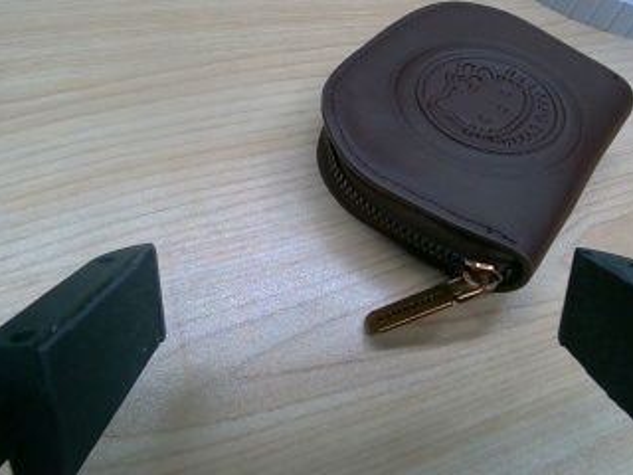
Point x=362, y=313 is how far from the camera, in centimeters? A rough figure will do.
It's 13 centimetres away.
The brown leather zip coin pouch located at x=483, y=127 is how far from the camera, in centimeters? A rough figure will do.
It's 13 centimetres away.
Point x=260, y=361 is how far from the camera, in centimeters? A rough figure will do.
It's 12 centimetres away.
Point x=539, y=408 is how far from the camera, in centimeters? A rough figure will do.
It's 12 centimetres away.
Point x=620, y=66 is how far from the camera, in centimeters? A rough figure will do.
It's 21 centimetres away.
